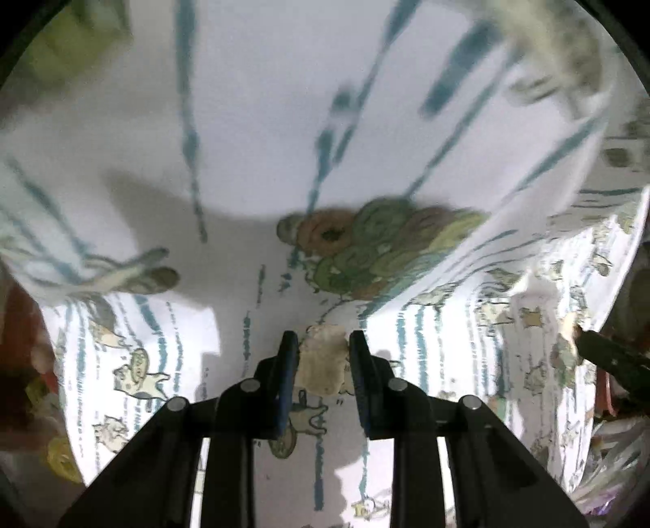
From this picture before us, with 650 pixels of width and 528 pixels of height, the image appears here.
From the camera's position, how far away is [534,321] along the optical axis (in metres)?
0.18

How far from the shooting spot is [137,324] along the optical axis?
0.11 m

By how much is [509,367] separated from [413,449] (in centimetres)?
19.0

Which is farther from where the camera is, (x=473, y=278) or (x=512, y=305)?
(x=512, y=305)

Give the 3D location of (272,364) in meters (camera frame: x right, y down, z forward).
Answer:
(-0.019, 0.034, 0.089)

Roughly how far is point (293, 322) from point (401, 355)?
8.0cm

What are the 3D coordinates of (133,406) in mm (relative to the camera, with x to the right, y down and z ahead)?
(-133, 93, 118)

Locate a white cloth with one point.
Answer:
[309, 122]

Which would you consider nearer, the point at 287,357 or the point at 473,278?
the point at 287,357

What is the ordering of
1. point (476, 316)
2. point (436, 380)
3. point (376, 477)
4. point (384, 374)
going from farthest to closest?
1. point (476, 316)
2. point (436, 380)
3. point (376, 477)
4. point (384, 374)

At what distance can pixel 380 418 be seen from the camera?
2.49 inches

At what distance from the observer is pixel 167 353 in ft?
0.45

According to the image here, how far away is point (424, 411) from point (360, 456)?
106 millimetres

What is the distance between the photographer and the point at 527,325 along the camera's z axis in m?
0.18

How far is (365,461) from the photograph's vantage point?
0.416 ft

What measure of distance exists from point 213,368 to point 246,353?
0.03 meters

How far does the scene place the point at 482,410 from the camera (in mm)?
55

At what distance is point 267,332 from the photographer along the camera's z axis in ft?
0.48
